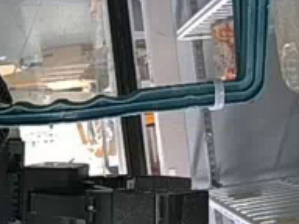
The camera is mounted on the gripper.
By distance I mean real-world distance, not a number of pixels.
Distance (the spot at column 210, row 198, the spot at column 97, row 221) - 35.1cm
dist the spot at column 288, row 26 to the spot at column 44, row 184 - 31.4cm
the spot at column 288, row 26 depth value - 39.6cm
